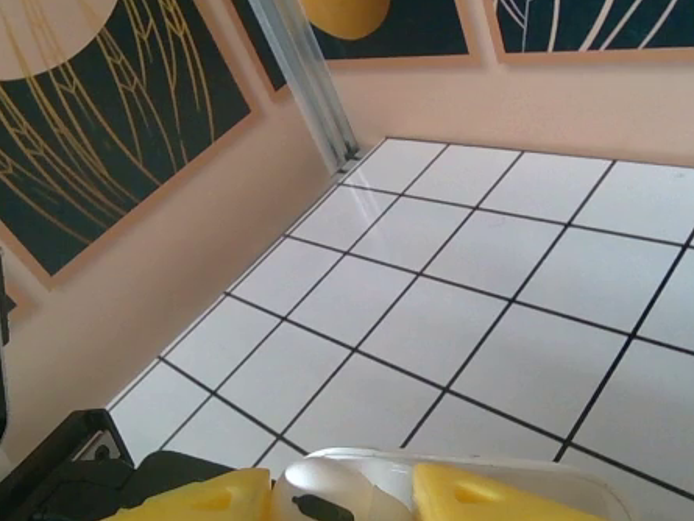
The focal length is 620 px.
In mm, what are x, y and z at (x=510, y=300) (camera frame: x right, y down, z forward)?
(137, 34, 521)

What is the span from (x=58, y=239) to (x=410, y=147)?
420mm

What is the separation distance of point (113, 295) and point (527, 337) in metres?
0.445

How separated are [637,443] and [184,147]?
1.799 ft

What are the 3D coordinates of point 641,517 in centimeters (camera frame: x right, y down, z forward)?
(17.1, 14.9, 35.7)

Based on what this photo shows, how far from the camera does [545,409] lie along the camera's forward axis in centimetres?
43.3

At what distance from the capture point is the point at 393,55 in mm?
707

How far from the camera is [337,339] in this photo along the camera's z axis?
1.847 ft

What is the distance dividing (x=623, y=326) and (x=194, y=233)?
1.584 ft

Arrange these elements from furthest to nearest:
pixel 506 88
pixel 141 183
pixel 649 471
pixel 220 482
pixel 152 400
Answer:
pixel 141 183
pixel 506 88
pixel 152 400
pixel 649 471
pixel 220 482

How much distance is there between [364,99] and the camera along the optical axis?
2.603ft

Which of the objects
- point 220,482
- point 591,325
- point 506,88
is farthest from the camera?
point 506,88

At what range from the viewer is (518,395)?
449mm

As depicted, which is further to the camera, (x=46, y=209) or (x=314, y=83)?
(x=314, y=83)

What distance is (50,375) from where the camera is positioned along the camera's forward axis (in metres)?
0.639

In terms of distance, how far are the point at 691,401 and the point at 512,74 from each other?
36.1cm

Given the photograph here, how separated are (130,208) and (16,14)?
0.215 m

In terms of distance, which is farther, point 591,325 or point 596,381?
point 591,325

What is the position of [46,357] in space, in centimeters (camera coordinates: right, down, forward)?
(-31.6, 10.2, 63.3)

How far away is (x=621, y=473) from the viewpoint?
0.380 meters

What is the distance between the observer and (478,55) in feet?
2.077

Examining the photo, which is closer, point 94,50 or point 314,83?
point 94,50

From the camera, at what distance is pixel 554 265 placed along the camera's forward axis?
53.2 centimetres
